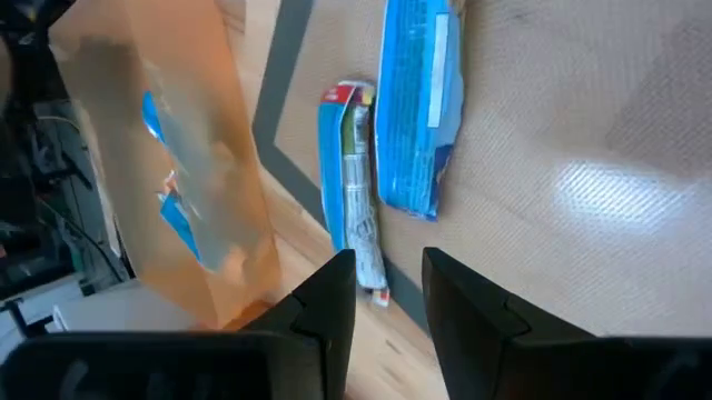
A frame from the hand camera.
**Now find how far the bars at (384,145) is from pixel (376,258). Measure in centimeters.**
approximately 7.9cm

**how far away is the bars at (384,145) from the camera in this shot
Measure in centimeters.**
approximately 17.9cm

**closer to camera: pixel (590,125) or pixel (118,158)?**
pixel (590,125)

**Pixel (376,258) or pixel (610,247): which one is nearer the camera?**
pixel (610,247)

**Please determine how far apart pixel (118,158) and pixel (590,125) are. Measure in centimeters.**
approximately 42.2cm

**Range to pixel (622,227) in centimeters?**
approximately 14.8cm

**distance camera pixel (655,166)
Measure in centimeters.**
approximately 13.4cm

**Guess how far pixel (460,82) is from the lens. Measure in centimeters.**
approximately 16.0cm

